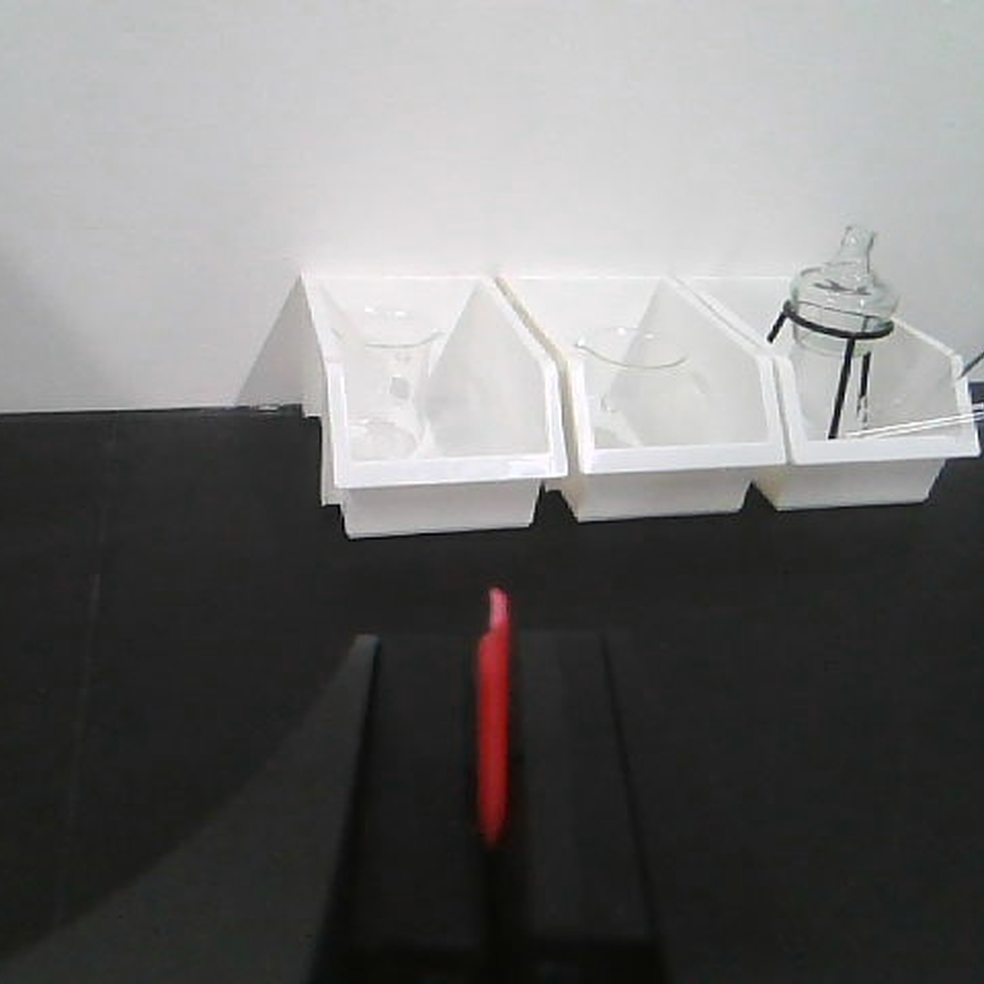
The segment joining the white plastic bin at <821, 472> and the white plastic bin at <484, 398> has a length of 252 millimeters.
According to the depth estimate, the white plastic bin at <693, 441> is 764 millimeters from the camera.
